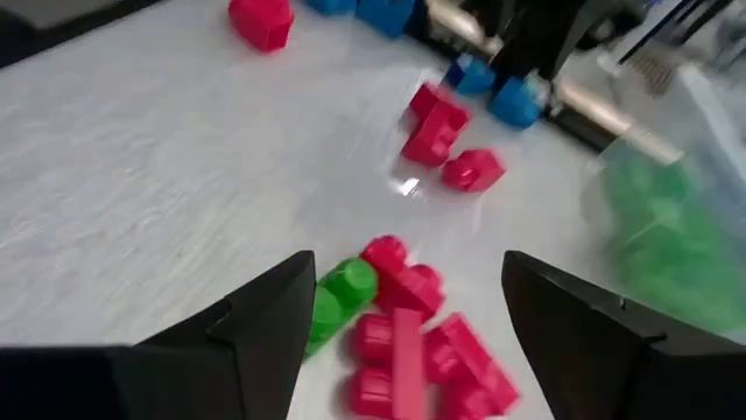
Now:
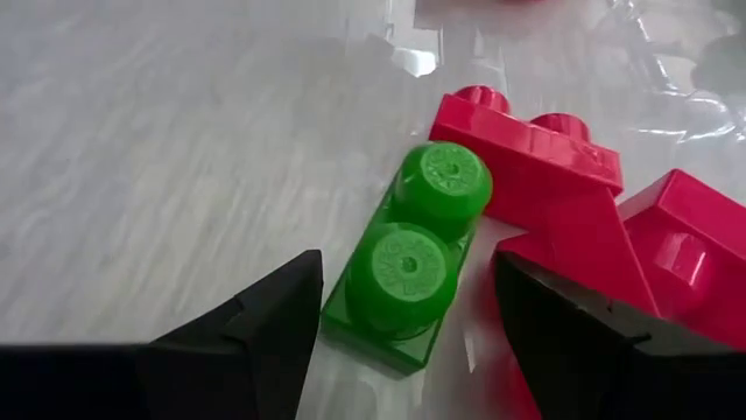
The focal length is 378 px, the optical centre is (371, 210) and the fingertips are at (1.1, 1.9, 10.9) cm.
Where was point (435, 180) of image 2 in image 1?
[351, 279]
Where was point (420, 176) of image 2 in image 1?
[344, 275]
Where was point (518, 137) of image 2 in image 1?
[401, 272]
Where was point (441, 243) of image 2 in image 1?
[342, 306]
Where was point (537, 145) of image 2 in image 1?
[409, 279]
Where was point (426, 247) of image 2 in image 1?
[333, 304]
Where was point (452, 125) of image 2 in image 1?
[372, 255]
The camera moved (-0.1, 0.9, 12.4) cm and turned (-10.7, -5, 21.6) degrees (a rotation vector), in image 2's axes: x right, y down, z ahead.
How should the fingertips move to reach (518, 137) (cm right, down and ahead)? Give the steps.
Match in image 1: (401, 272)
Lens distortion: small
With the camera's turn undone = (401, 272) rotated by (10.7, 5, -21.6) degrees = (441, 181)
Disparity in x = 441 − 518 = -77 px
Pixels from centre = 441 − 371 = 70 px
Depth = (focal length × move right − pixels from centre × move ahead) / disparity = (378 × (-0.1) − 70 × 12.4) / (-77) = (-37.8 − 868) / (-77) = -905.8 / (-77) = 11.8 cm
Right of the camera = (x − centre x) × depth / focal length = (518 − 371) × 11.8 / 378 = 4.6 cm
Down from the camera = (y − centre y) × depth / focal length = (137 − 210) × 11.8 / 378 = -2.3 cm
Offset = (right, down, depth) − fingertips = (4.6, -2.3, 11.8) − (1.1, 1.9, 10.9) = (3.5, -4.2, 0.9) cm
Between the fingers? no
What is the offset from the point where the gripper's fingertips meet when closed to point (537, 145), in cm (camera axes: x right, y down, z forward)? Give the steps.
Match in image 1: (409, 279)
Lens distortion: small
With the camera's turn undone = (409, 279) rotated by (10.7, 5, -21.6) degrees = (451, 185)
Disparity in x = 451 − 537 = -86 px
Pixels from centre = 451 − 371 = 80 px
Depth = (focal length × move right − pixels from centre × move ahead) / disparity = (378 × (-0.1) − 80 × 12.4) / (-86) = (-37.8 − 992) / (-86) = -1029.8 / (-86) = 12.0 cm
Right of the camera = (x − centre x) × depth / focal length = (537 − 371) × 12.0 / 378 = 5.3 cm
Down from the camera = (y − centre y) × depth / focal length = (145 − 210) × 12.0 / 378 = -2.1 cm
Offset = (right, down, depth) − fingertips = (5.3, -2.1, 12.0) − (1.1, 1.9, 10.9) = (4.2, -4.0, 1.1) cm
Between the fingers? no
